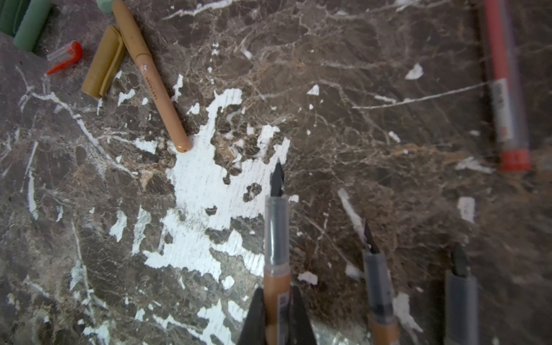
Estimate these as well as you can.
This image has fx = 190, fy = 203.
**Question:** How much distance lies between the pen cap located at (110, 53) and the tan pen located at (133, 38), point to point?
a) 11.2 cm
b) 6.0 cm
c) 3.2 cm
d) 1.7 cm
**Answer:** c) 3.2 cm

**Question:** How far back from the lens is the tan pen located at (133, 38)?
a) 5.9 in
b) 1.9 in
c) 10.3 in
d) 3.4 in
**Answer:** a) 5.9 in

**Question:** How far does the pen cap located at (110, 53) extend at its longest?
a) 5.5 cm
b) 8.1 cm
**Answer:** a) 5.5 cm

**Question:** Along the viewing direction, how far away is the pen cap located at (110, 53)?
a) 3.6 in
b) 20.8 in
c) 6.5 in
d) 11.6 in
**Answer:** c) 6.5 in

